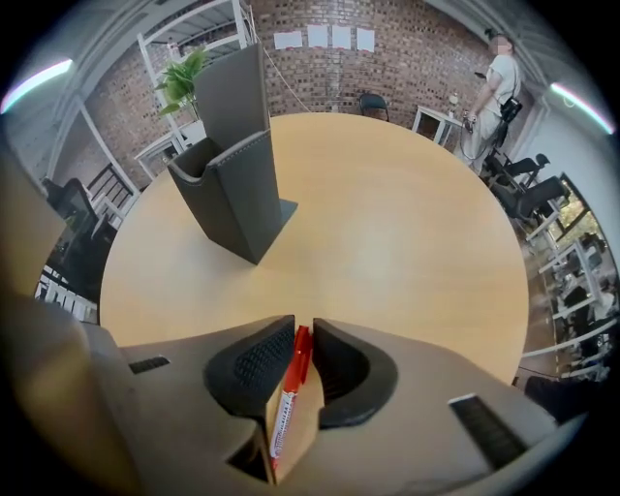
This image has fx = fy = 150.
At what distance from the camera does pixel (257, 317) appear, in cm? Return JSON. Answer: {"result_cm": 10.5}
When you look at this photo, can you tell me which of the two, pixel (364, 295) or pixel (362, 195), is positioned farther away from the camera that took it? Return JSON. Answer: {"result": "pixel (362, 195)"}
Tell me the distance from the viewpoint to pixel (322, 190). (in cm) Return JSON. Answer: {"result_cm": 18.7}
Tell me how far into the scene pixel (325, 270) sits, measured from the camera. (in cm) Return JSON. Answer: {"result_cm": 12.5}
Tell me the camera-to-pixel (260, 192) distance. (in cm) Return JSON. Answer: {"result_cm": 10.9}
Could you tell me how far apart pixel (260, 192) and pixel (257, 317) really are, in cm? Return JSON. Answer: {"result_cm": 9.9}
